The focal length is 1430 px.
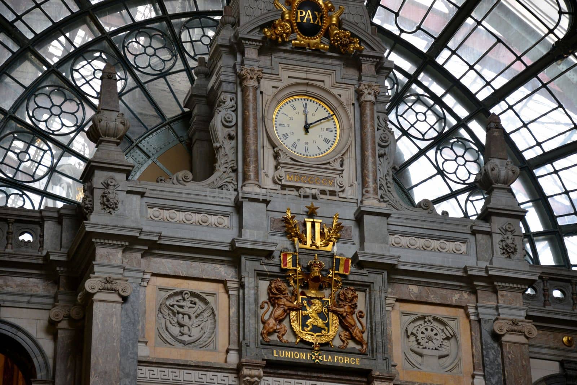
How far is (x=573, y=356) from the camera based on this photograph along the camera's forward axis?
3253cm

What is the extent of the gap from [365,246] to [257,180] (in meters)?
2.73

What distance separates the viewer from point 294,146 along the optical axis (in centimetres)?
3178

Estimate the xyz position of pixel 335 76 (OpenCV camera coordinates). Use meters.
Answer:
(1.07, -2.66, 32.62)

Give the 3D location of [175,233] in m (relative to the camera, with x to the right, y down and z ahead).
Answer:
(-2.37, 0.85, 29.98)

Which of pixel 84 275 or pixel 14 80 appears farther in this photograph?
pixel 14 80

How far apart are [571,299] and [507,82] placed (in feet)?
25.0

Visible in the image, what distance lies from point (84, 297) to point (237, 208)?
3.83 metres

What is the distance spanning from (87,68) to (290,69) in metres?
6.31

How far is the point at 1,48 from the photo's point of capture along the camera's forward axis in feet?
116

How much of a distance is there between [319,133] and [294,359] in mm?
5443

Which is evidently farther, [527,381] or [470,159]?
[470,159]

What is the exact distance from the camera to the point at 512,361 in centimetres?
3081

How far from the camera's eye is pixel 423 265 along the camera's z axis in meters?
31.1

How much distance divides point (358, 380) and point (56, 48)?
12155 mm

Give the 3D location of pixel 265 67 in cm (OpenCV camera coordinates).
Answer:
(-52, -282, 3219)

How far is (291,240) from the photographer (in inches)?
1205

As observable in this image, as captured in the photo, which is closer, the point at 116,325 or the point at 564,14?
the point at 116,325

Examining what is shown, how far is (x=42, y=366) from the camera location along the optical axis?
2942 centimetres

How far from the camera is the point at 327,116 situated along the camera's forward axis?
32281 millimetres

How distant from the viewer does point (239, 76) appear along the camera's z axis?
31.8 m
